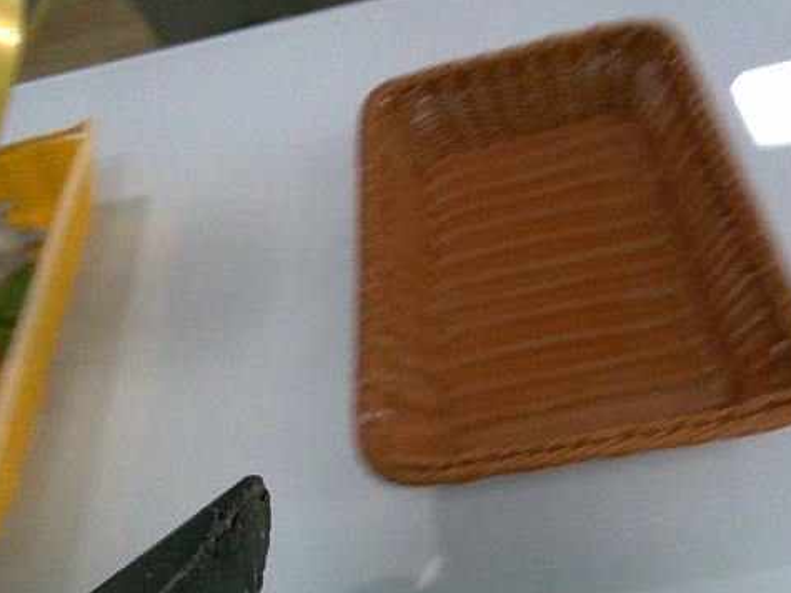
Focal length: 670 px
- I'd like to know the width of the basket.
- 9.5 inches
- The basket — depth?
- 18.2 inches
